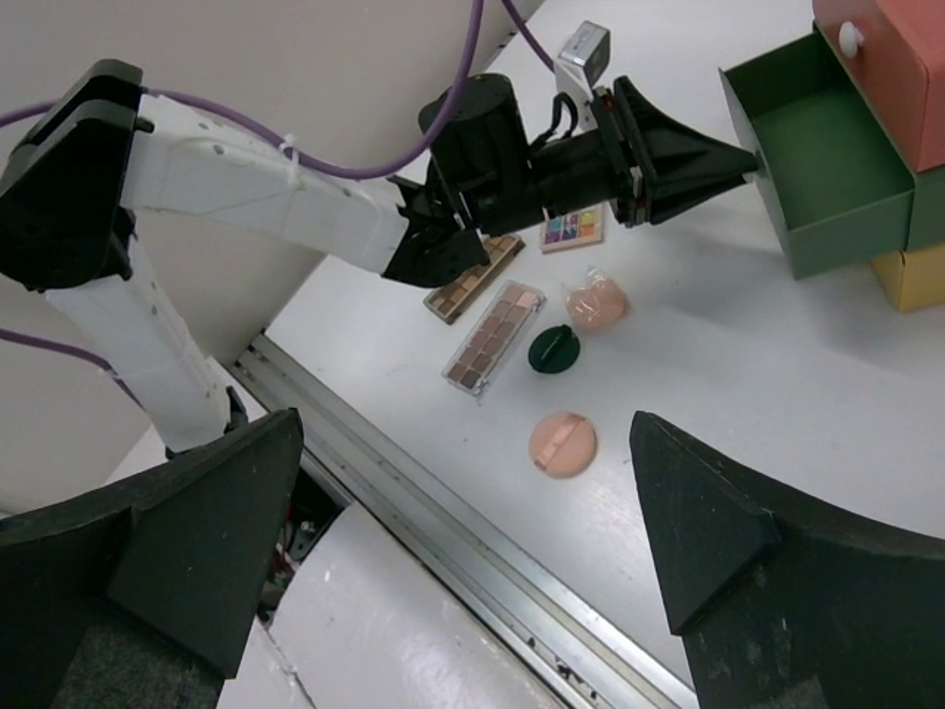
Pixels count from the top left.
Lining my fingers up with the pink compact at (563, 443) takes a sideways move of 72 millimetres to the right.
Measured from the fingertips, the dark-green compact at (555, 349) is 418 millimetres away.
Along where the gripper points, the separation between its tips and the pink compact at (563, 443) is 181 millimetres.
